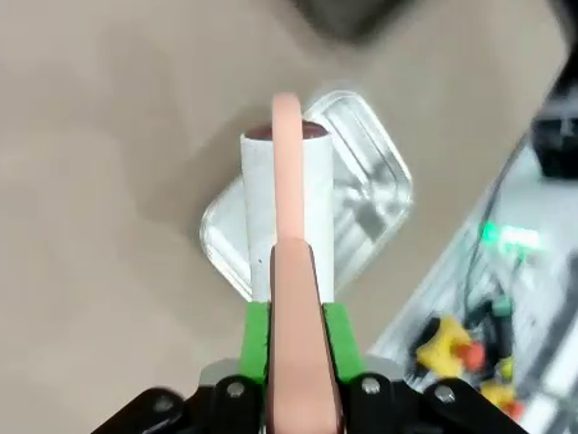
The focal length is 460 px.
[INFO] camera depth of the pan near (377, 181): 44.1cm
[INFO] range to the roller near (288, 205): 17.0cm
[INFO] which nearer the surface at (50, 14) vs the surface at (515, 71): the surface at (50, 14)
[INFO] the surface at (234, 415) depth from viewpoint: 9.8cm
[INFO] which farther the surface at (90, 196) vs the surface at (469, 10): the surface at (469, 10)
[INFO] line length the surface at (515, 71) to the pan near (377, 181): 32.3cm
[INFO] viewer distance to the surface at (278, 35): 40.0cm
